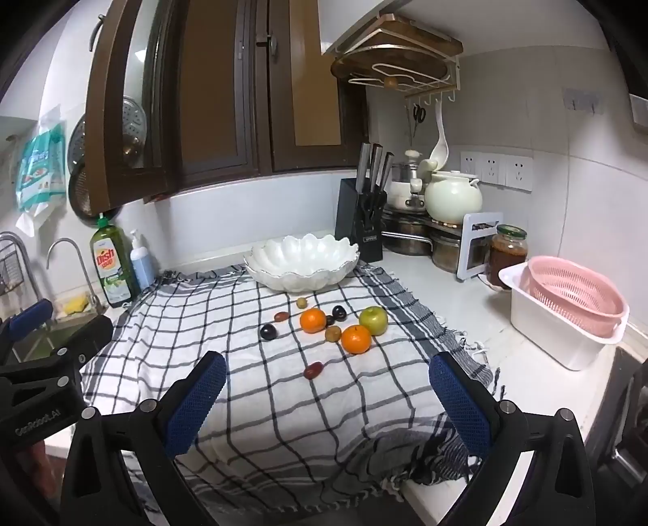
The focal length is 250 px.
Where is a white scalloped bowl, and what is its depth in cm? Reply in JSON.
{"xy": [307, 264], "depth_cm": 68.7}
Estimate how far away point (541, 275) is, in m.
0.382
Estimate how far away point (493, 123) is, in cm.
48.0
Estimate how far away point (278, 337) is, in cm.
41.7
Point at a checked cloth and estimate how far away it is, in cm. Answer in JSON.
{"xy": [282, 441], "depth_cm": 24.7}
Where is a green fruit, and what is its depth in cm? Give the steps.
Position in the image: (374, 317)
Edge pixels: (364, 309), (386, 329)
Apparent span = √((386 - 364)² + (329 - 309)²) = 30 px
Actual span ≈ 4.8 cm
Distance = focal length × actual span / apparent span = 250 × 4.8 / 30 = 40.0 cm
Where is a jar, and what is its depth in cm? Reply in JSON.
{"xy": [509, 249], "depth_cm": 46.4}
